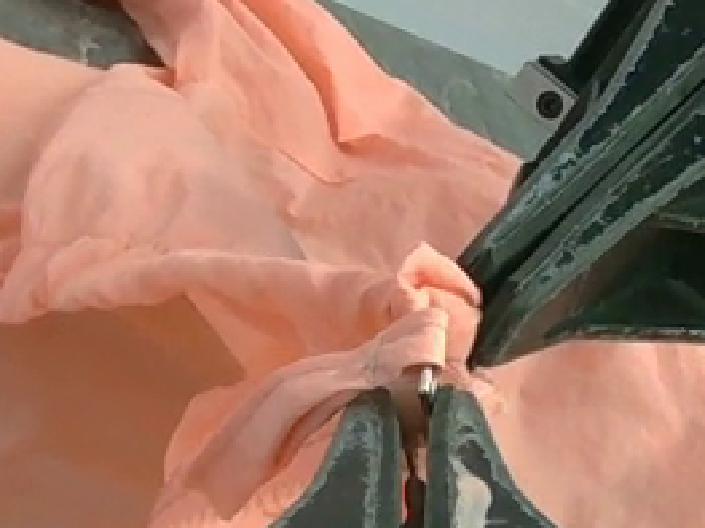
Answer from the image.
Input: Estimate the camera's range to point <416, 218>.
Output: approximately 475 millimeters
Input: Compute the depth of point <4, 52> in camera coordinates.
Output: approximately 422 millimeters
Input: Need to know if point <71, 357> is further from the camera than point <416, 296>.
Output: yep
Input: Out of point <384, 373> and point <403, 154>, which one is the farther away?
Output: point <403, 154>
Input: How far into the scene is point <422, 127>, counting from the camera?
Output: approximately 497 millimeters
